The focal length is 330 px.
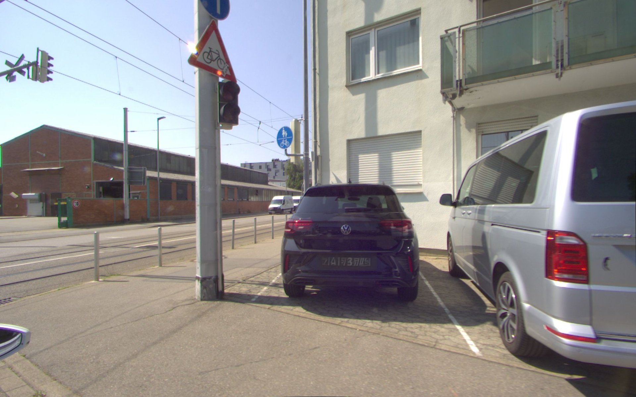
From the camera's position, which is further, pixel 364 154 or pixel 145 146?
pixel 145 146

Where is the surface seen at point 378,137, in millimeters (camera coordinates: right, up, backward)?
(1516, 1633, -8266)

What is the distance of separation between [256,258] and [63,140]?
3454 cm

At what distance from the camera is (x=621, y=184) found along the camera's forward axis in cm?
203

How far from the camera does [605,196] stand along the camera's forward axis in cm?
206

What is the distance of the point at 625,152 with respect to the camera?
80.0 inches

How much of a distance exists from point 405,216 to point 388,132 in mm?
4621

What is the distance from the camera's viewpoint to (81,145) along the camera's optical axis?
31557 mm

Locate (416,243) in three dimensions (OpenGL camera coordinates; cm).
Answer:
(115, -45, -381)

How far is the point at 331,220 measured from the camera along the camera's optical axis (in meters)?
3.81

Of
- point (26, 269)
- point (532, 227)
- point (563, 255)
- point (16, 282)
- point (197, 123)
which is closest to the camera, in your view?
point (563, 255)

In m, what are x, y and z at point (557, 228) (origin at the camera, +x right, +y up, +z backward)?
(1.56, -0.15, -2.13)

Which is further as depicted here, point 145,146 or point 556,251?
point 145,146

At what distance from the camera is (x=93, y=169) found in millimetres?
31183

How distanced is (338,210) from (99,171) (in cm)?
3443

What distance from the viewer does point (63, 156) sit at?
32147mm

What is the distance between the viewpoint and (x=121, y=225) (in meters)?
24.4

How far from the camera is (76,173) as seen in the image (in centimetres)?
3174

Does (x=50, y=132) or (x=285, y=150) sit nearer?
(x=285, y=150)

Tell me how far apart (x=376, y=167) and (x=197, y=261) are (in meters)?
4.99

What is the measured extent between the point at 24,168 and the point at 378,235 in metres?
43.3

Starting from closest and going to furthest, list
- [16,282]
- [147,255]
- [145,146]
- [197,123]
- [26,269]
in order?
[197,123], [16,282], [26,269], [147,255], [145,146]

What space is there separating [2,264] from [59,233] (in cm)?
1363
